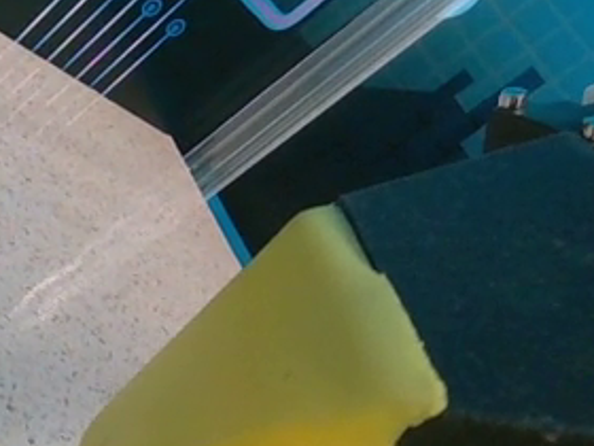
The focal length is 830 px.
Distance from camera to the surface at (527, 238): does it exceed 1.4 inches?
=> yes
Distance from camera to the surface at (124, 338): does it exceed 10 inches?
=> yes
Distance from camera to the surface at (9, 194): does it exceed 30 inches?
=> no
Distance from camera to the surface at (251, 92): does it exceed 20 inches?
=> yes
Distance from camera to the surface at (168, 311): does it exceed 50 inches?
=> no
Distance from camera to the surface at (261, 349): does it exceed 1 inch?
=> yes
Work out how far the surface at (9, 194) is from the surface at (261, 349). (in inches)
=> roughly 16.8 inches
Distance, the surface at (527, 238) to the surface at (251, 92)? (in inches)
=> roughly 30.4 inches
